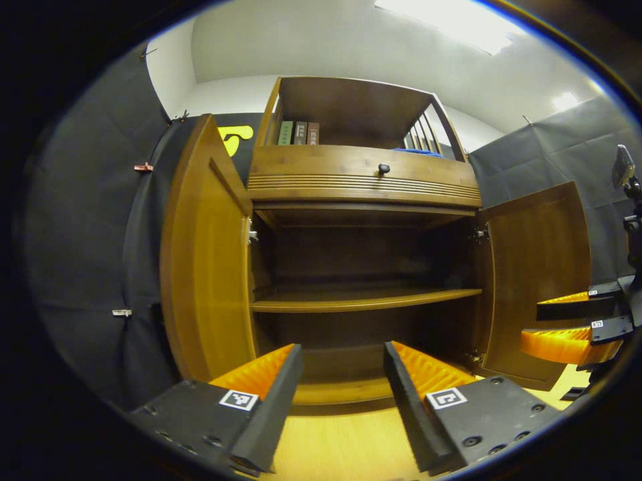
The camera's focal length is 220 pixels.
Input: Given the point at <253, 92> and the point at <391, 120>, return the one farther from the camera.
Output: the point at <253, 92>
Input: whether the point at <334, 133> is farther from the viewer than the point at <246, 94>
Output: no
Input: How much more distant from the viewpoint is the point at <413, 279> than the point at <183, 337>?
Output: ~596 mm
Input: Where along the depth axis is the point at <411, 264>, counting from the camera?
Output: ~718 mm
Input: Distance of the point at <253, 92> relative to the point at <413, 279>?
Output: ~1715 mm
